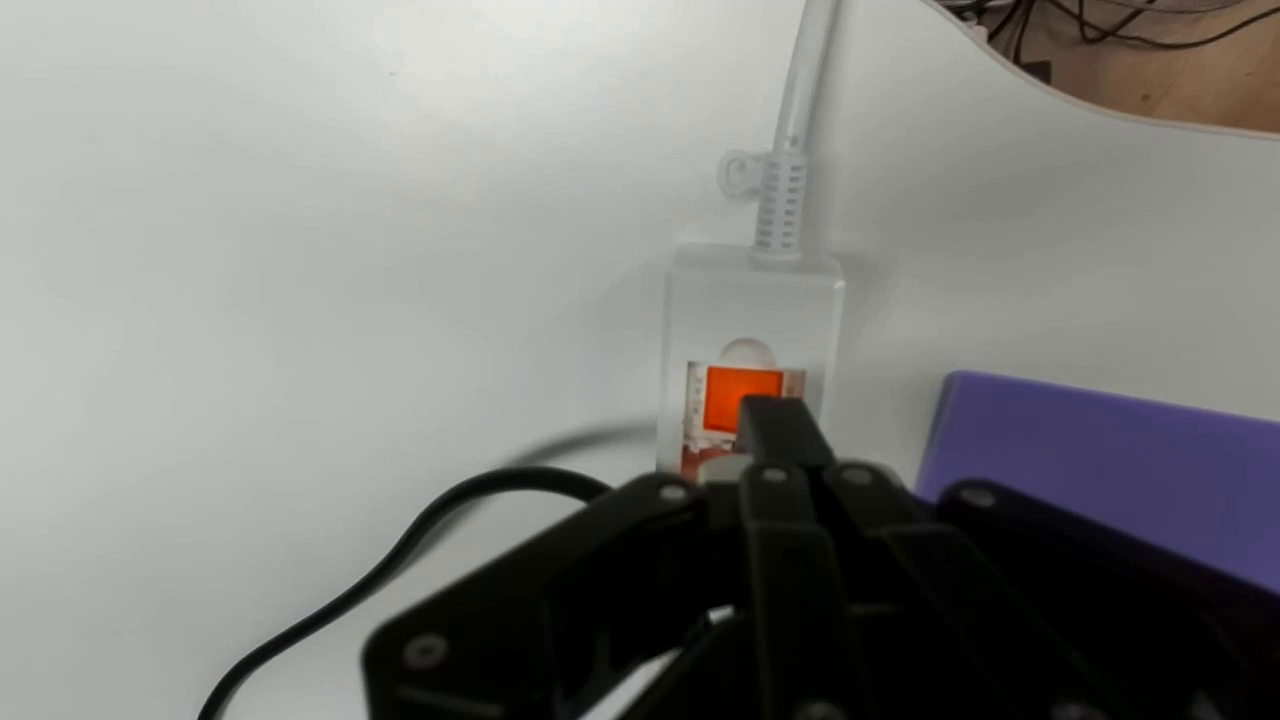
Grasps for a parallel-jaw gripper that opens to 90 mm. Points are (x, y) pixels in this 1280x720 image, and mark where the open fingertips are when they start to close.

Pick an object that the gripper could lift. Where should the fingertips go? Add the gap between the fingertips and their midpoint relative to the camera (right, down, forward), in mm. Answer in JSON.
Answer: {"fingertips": [[421, 460], [480, 523]], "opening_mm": 32, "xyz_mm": [-70, 47, 268]}

